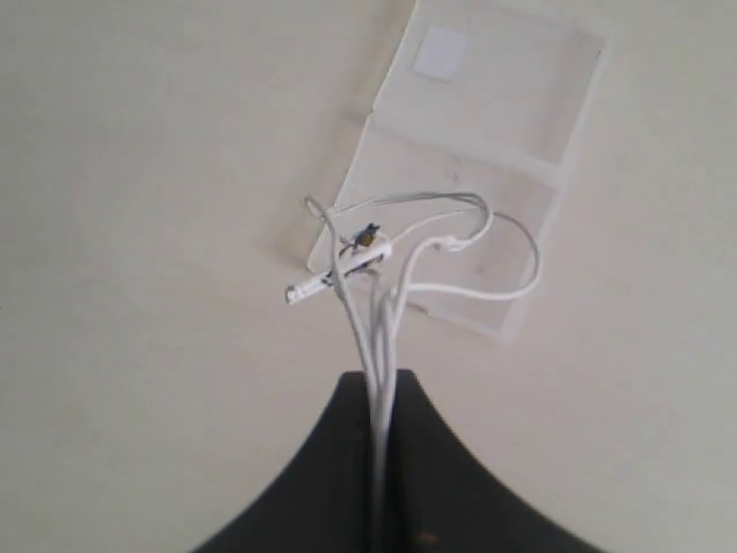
**Question:** Compute the depth of the case seen at (510, 103) in camera coordinates. In inches, please.
**Answer:** 12.6

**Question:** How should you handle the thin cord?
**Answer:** Gently, without yanking or snagging it

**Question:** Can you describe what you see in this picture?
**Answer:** A looped white cord hangs at a dark gripper above an open, see-through plastic case on a pale surface.

**Question:** Do you think the surface at (111, 37) or the surface at (596, 513) is closer to the camera?
**Answer:** surface at (596, 513)

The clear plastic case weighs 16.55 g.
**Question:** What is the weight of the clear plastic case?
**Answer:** 16.55 g

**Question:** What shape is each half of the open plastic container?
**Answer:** Each half is roughly rectangular.

